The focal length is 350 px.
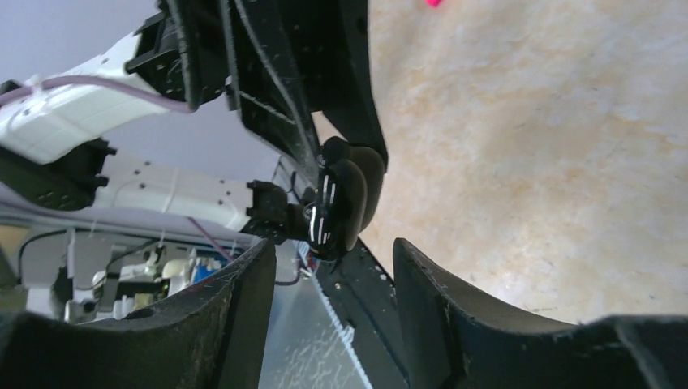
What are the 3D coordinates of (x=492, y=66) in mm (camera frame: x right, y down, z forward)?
(162, -144, 382)

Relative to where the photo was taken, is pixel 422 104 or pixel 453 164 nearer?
pixel 453 164

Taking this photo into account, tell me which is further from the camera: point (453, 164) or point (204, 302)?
point (453, 164)

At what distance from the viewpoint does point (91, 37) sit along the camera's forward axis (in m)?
0.620

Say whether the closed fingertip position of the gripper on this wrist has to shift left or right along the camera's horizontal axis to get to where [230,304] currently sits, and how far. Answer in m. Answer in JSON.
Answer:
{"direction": "left", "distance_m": 0.024}

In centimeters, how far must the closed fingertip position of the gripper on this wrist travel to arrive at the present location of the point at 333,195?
2.1

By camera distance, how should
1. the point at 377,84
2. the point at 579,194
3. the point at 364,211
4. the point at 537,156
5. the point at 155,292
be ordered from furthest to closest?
the point at 155,292
the point at 377,84
the point at 537,156
the point at 579,194
the point at 364,211

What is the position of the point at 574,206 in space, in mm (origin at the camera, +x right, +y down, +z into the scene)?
(188, 8, 284)

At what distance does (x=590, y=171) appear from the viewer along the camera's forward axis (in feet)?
0.917

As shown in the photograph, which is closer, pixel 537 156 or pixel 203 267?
pixel 537 156

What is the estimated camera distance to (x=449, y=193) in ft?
1.312

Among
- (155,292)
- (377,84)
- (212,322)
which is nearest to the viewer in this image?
(212,322)

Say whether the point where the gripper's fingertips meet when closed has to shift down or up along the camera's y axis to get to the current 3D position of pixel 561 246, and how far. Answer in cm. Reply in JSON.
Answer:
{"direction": "down", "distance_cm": 2.1}

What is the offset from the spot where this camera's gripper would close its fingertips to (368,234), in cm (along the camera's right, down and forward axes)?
(4.0, 3.5, 36.7)

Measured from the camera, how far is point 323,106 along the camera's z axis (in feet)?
0.760

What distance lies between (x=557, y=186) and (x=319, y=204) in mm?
242

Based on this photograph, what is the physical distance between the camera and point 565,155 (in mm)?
298

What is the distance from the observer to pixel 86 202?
414 mm

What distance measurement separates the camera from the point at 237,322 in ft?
0.297

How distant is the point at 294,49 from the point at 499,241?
25.5 cm

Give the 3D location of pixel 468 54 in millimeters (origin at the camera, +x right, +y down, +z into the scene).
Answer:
(148, -169, 415)

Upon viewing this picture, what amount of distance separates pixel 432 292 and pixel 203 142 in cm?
79.0

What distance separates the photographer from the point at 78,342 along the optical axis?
0.040 meters

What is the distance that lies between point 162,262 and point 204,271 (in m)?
0.610

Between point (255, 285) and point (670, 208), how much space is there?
27.7 centimetres

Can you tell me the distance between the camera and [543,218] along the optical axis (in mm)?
304

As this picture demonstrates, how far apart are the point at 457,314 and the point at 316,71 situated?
7.20 inches
